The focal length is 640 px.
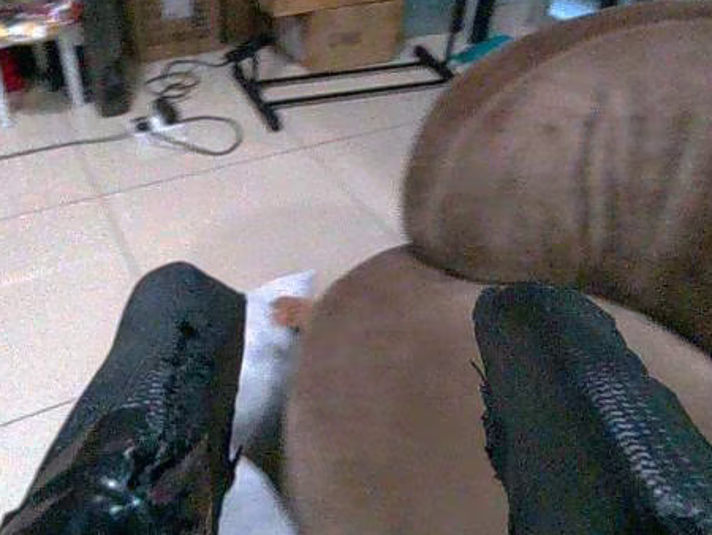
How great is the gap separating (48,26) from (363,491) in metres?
1.432

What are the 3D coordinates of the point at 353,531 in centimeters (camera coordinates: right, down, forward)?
(-0.3, 22.5, 56.1)

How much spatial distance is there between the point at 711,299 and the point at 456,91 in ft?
1.203

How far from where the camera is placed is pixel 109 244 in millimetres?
1349

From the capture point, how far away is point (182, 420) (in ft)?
0.211

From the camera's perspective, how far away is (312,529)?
58.0cm

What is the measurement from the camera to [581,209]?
0.761 meters

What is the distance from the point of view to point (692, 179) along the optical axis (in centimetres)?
72.3

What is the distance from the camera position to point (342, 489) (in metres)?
0.588

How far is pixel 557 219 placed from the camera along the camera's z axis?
0.767m

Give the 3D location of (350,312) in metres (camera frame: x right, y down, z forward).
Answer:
(-0.007, 0.053, 0.757)

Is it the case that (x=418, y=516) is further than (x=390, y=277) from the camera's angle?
No

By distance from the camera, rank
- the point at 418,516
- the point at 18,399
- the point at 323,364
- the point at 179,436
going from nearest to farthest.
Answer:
the point at 179,436, the point at 418,516, the point at 323,364, the point at 18,399

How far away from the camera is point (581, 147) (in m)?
0.731

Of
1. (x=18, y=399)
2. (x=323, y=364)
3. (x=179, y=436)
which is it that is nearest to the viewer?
(x=179, y=436)

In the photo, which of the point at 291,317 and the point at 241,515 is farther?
the point at 291,317

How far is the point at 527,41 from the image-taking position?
75.1 cm

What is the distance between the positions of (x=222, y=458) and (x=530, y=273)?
2.540 feet

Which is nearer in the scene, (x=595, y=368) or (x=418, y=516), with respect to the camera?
(x=595, y=368)

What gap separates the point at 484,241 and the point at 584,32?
0.261 meters

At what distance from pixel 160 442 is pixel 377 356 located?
2.096 feet

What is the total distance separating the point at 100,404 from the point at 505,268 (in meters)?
0.767

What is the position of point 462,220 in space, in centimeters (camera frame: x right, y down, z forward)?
(12.5, -5.5, 76.5)
